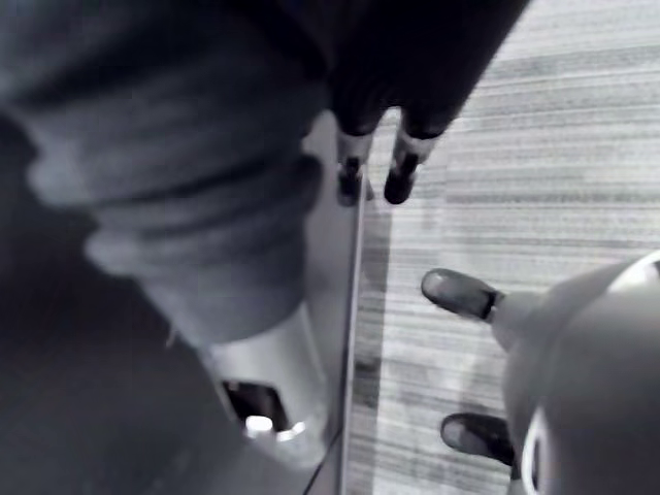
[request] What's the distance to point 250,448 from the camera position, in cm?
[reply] 15.9 cm.
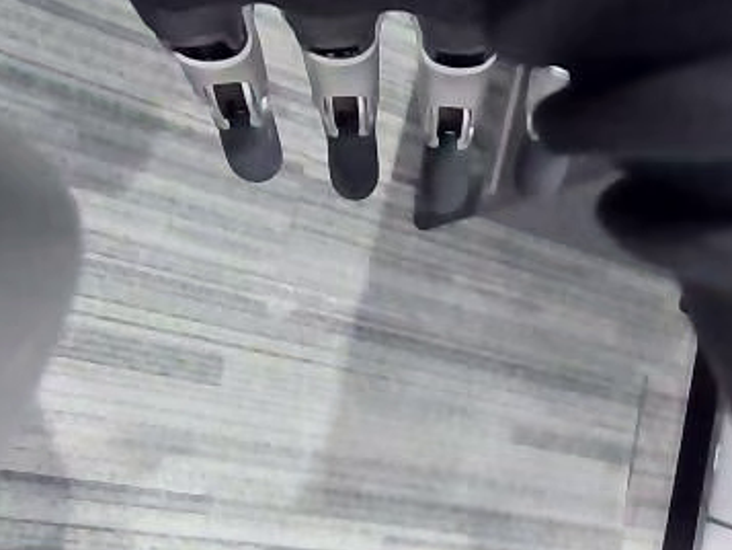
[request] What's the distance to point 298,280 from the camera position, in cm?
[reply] 66.8 cm.
